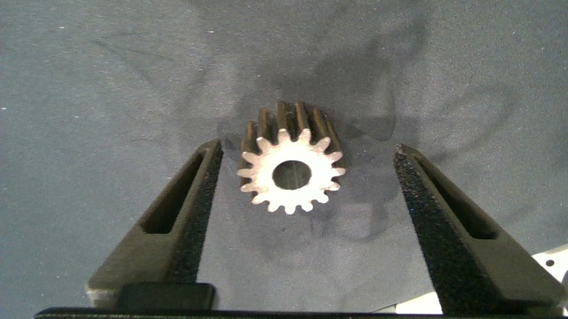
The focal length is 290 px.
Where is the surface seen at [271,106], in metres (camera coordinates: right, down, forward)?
(-0.005, -0.022, 0.123)

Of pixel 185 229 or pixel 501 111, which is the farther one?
pixel 501 111

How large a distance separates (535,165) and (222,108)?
0.16 meters

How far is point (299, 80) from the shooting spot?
117 mm

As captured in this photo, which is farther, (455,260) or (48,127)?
(48,127)

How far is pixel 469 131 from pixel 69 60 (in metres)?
0.17

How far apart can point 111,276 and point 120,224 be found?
0.352 ft

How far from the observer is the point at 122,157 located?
0.13 metres

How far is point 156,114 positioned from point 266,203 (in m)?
0.07

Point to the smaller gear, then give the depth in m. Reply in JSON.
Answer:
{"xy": [291, 173], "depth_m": 0.120}

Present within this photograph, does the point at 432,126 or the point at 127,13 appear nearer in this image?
the point at 127,13

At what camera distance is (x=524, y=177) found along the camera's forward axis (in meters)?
0.15

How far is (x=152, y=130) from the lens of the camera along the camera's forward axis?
0.13m

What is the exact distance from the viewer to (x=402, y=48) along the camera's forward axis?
11.3 cm

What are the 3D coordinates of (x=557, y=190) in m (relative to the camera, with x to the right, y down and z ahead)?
(0.156, 0.018, 0.163)

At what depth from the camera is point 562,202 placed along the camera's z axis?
16.8 cm

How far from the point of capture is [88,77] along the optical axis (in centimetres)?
11.2

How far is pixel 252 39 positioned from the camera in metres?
0.11
